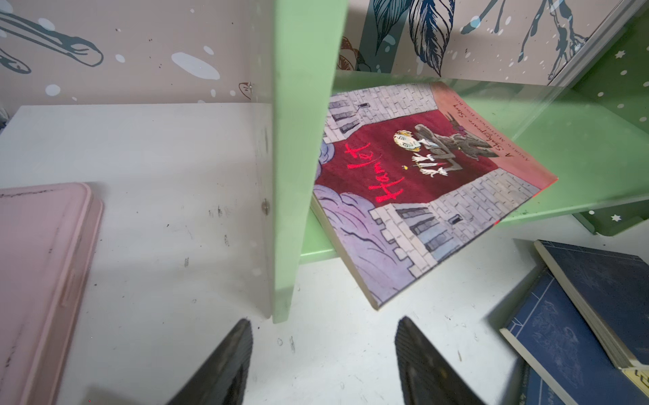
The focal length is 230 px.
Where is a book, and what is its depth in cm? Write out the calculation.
Position in the image: (422, 176)
Edge pixels: (355, 90), (466, 244)
Span in the image = sqrt((466 - 355)**2 + (244 - 90)**2) = 190 px
Real span ~ 13.3 cm
Depth = focal length * real span / span in the image = 230 * 13.3 / 190 = 16.1 cm
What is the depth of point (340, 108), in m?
0.170
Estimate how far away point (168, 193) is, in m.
0.265
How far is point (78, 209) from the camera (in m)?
0.206
